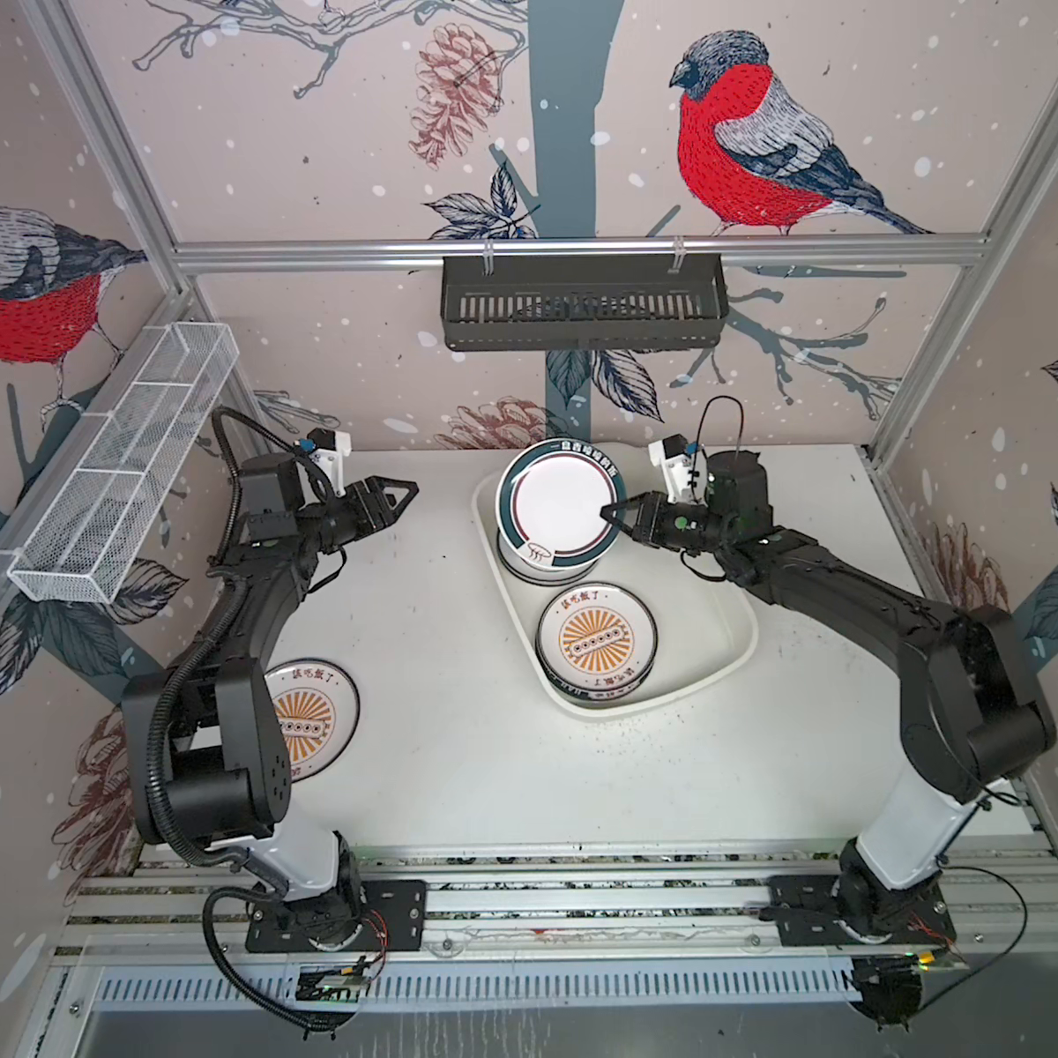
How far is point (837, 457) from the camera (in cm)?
122.1
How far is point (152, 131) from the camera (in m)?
0.831
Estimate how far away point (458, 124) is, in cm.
84.6
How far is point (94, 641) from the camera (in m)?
0.813
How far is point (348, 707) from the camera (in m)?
0.912
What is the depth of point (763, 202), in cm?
92.5
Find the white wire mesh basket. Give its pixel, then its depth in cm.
(125, 450), 81.2 cm
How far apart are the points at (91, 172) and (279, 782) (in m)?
0.806
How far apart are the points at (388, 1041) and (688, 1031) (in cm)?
31.9
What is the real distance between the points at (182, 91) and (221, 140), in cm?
6.4
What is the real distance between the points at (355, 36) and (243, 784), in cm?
83.2
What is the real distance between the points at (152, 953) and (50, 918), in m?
0.133
